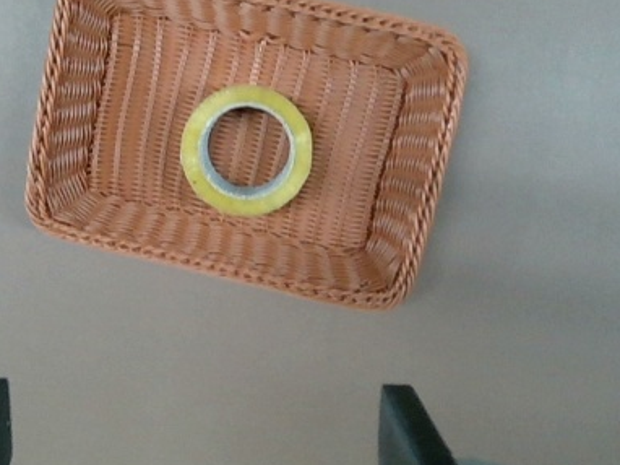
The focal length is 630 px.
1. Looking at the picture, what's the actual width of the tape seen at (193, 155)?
11.4 centimeters
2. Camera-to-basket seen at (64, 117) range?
55.7 centimeters
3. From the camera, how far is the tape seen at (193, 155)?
54.0 centimeters
